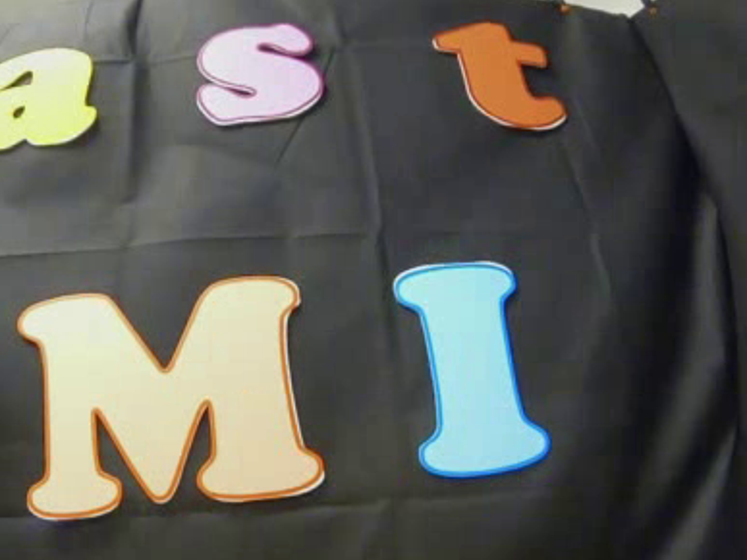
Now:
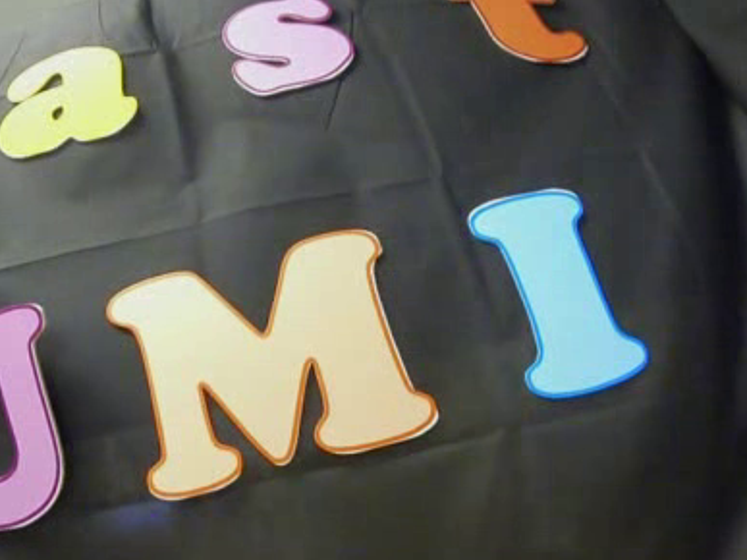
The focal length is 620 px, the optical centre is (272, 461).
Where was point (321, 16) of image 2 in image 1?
[300, 50]
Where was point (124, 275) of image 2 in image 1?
[43, 287]
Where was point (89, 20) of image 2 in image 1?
[77, 20]
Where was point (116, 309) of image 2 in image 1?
[27, 322]
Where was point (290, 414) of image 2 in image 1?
[177, 453]
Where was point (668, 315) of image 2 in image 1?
[580, 407]
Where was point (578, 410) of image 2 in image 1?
[467, 491]
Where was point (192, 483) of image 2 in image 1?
[70, 506]
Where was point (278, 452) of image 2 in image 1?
[159, 489]
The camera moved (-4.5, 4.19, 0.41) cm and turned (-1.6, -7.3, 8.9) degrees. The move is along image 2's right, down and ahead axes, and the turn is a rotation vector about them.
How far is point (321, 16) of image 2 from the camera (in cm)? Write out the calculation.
Match in image 1: (300, 50)
Lens distortion: too large to triangulate
Depth: about 73.9 cm
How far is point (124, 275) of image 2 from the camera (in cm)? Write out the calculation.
Match in image 1: (43, 287)
Lens distortion: too large to triangulate
Depth: about 75.7 cm
